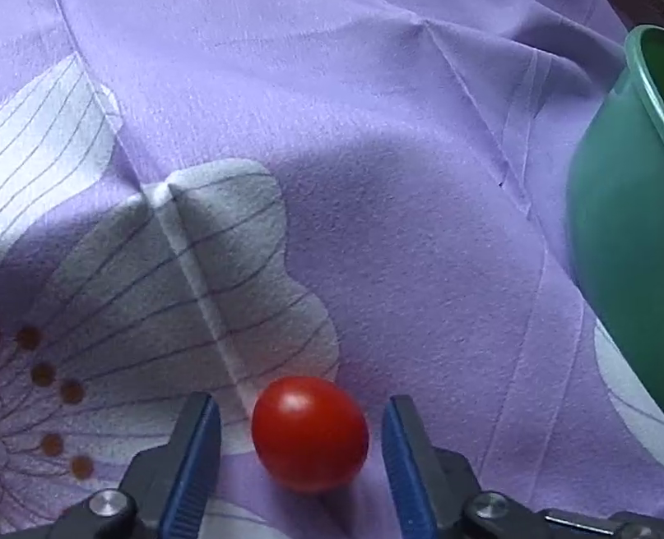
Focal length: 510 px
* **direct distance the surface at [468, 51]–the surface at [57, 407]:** 0.223 metres
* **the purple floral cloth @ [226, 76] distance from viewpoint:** 0.167 metres
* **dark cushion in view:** N
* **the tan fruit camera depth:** Can't see any tan fruit
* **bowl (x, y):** [638, 205]
